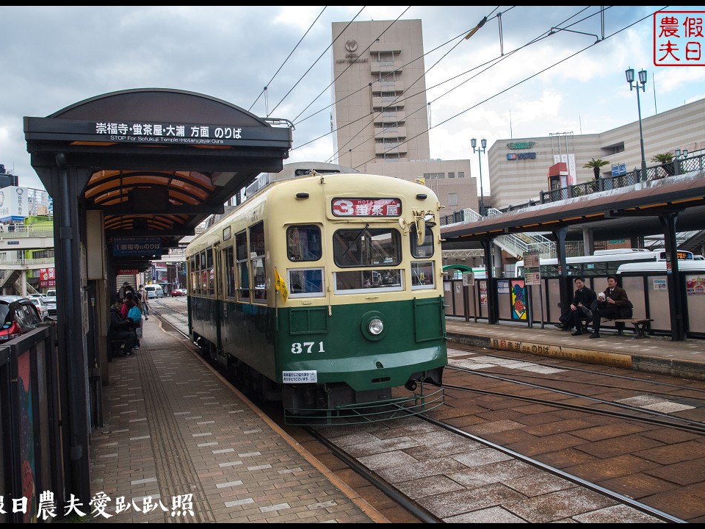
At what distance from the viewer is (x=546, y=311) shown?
16.1 m

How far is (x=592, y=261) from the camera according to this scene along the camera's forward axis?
27.1 meters

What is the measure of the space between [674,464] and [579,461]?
817 millimetres

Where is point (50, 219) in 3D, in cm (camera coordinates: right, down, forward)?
(-2709, -405, 5373)

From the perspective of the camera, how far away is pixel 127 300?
16636 millimetres

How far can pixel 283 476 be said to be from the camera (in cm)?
547

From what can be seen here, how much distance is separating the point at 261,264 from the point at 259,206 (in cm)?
74

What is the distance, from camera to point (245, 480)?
17.8 feet

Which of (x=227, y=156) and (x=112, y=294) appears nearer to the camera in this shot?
(x=227, y=156)

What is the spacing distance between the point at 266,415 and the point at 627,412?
15.0 feet

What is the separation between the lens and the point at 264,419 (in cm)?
770

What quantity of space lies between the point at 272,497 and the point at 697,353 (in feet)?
28.2

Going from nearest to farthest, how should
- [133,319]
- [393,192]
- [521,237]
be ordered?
[393,192] → [133,319] → [521,237]

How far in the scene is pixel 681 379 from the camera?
9634mm

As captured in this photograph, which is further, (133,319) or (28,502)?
(133,319)

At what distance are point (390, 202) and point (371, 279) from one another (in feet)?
3.24

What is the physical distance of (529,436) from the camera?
6.72 metres

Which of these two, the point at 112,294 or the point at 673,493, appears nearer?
the point at 673,493

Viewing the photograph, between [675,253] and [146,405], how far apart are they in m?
10.4

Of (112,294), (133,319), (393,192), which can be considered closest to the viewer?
(393,192)

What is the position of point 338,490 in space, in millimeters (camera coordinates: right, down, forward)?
(-120, 1889, 5046)

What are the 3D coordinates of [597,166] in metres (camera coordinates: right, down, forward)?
(16.42, -6.57, 40.69)

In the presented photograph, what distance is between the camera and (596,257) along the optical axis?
88.9ft
